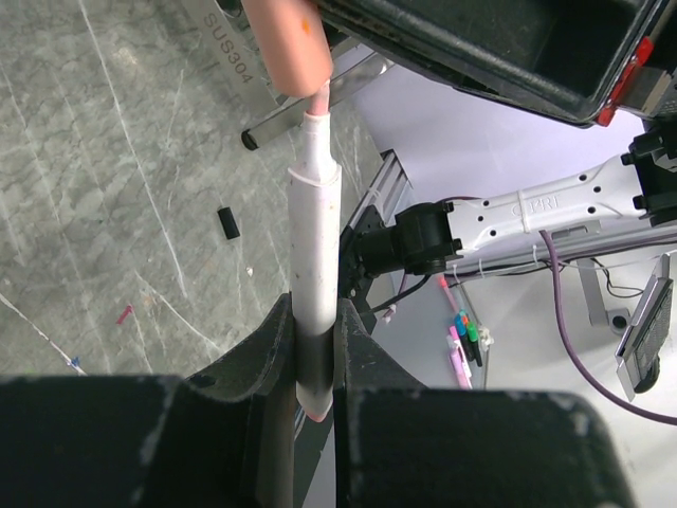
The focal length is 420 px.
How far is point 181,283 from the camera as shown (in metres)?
0.349

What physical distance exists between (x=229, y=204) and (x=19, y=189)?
0.179 meters

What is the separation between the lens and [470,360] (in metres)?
0.890

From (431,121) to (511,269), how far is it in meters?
0.335

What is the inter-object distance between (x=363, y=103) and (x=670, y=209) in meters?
0.519

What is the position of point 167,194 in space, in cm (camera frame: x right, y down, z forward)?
(-14.7, -5.4, 35.8)

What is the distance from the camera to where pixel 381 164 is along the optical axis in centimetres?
75.6

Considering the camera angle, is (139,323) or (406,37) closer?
(406,37)

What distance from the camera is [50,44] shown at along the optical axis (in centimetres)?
30.2

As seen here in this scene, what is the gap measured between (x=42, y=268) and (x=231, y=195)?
0.622ft

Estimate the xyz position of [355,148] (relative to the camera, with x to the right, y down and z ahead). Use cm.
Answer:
(3.1, -17.8, 68.2)

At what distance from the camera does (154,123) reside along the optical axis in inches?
14.29

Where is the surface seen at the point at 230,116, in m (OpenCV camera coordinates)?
(-0.115, -0.151, 0.446)

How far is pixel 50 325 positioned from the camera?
262 millimetres

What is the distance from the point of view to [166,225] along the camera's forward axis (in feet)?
1.147

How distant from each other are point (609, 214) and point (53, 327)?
1.637 ft

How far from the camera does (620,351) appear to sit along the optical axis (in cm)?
61.0

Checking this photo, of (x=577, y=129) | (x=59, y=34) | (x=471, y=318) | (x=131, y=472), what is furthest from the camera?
(x=471, y=318)

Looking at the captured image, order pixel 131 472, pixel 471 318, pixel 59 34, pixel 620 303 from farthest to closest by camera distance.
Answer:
pixel 471 318, pixel 620 303, pixel 59 34, pixel 131 472

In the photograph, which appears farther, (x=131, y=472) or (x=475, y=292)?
(x=475, y=292)

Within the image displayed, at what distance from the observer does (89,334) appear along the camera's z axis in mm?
280

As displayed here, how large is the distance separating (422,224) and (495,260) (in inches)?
15.69

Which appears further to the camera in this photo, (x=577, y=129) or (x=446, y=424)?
(x=577, y=129)
